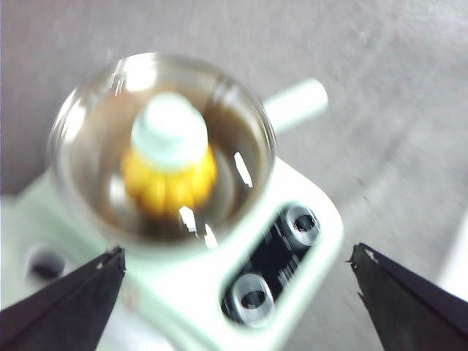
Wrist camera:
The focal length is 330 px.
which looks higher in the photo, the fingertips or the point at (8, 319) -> the fingertips
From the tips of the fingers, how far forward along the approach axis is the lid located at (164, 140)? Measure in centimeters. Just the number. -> 10.0
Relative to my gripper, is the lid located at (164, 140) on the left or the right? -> left
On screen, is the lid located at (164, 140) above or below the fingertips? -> above
